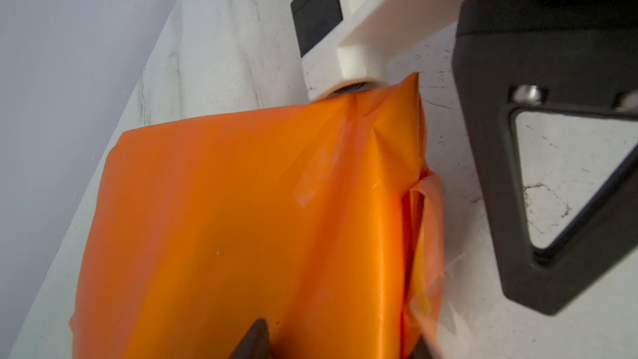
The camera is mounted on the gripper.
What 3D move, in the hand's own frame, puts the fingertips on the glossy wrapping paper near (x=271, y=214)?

Left by 2.7 cm; up by 2.6 cm; forward by 3.2 cm.

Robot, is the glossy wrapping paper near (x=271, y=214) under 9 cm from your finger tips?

Yep.

